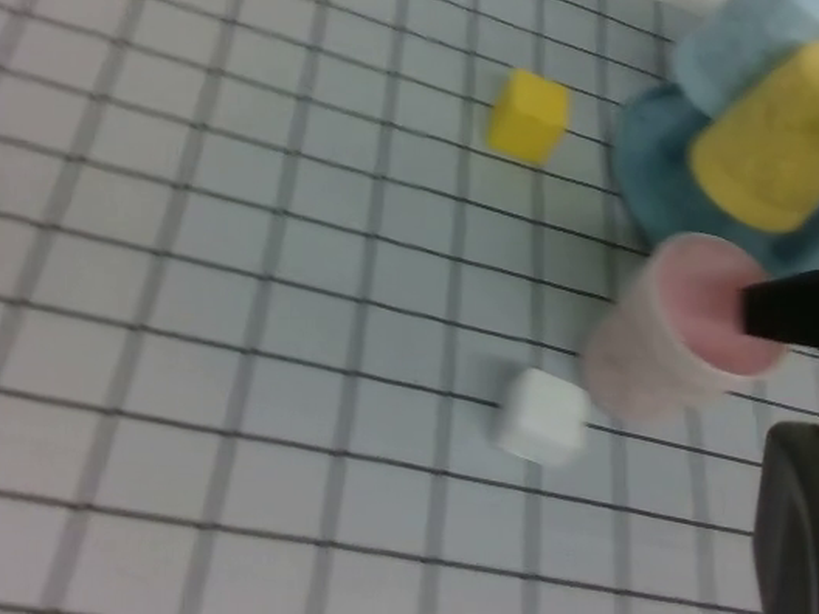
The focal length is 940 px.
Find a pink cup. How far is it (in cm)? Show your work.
Position in the image: (670, 349)
Edges: (655, 252), (696, 403)
Size in pixels = √((696 - 655)² + (403 - 252)²) = 156 px
True size ≈ 8.1 cm
Depth = focal length · true size / size in pixels = 940 · 8.1 / 156 = 48.8 cm
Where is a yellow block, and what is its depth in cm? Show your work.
Position in the image: (529, 117)
Edges: (514, 156), (545, 80)
Size in pixels = √((545 - 514)² + (156 - 80)²) = 82 px
True size ≈ 5.3 cm
Depth = focal length · true size / size in pixels = 940 · 5.3 / 82 = 60.8 cm
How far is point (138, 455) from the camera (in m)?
0.42
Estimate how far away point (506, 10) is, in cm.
71.2
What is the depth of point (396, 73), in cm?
62.3
